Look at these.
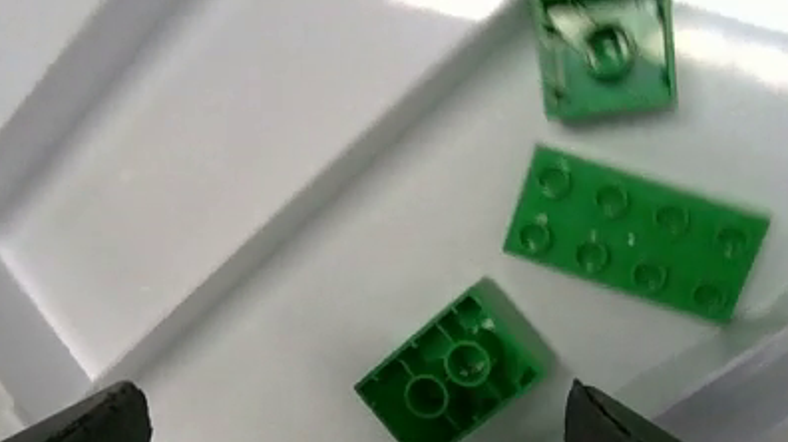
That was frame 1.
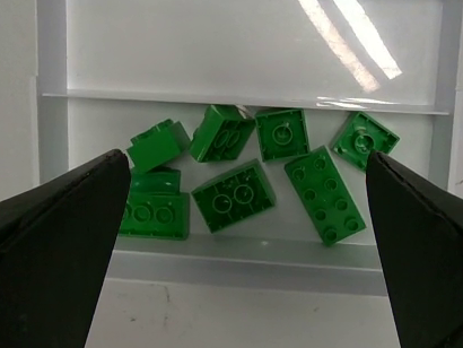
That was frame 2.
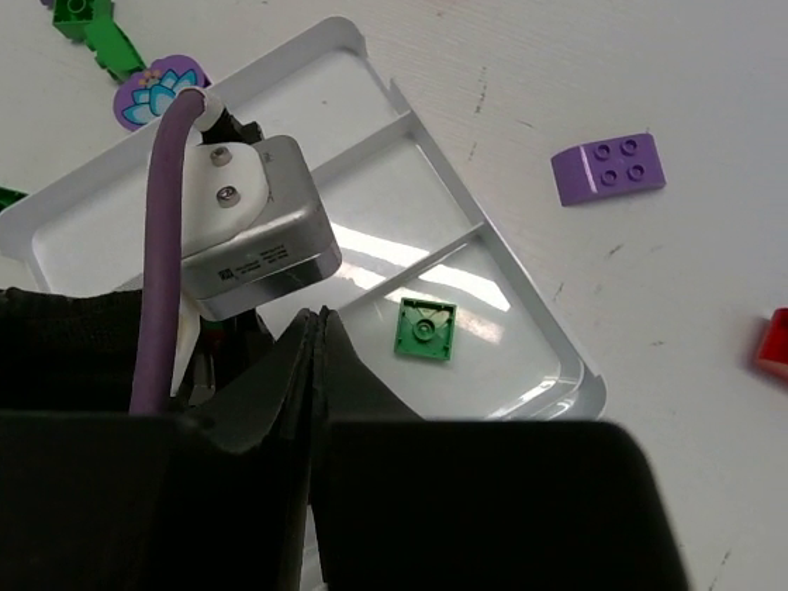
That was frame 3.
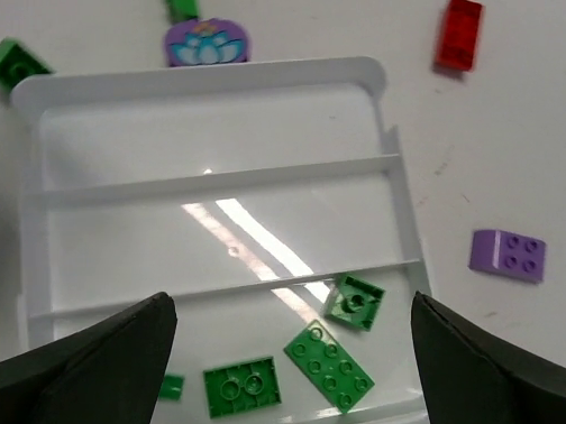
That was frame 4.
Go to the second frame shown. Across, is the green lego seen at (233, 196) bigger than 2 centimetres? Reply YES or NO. YES.
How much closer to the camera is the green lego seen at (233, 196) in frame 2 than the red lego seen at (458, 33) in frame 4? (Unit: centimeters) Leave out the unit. 7.1
